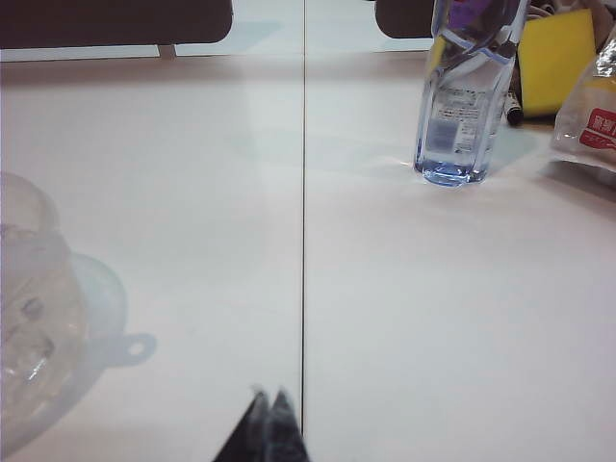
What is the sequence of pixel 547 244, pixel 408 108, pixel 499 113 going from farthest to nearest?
1. pixel 408 108
2. pixel 499 113
3. pixel 547 244

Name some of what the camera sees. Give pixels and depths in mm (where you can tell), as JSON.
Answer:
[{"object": "yellow sponge", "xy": [557, 58], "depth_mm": 434}, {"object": "plastic packet", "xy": [593, 121], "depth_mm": 339}, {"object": "clear water bottle", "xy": [467, 95]}]

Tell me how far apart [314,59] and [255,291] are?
0.45 metres

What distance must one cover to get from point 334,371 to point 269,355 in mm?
37

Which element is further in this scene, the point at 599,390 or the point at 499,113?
the point at 499,113

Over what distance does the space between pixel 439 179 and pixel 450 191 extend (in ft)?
0.05

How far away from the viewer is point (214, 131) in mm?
456

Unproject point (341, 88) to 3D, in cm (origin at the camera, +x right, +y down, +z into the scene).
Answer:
(3.4, -17.5, 54.1)

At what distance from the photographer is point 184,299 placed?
0.896 feet

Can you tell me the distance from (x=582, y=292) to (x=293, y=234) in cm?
19.0

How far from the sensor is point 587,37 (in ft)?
1.40

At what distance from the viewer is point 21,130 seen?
1.538 ft

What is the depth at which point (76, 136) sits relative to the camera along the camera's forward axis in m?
0.46

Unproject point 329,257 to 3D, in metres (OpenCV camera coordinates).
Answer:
(0.011, 0.019, 0.300)

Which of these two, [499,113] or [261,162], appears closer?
[499,113]

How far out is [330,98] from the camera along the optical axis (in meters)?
0.52

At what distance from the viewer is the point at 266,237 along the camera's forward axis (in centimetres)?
31.9

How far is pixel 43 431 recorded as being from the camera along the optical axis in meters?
0.21
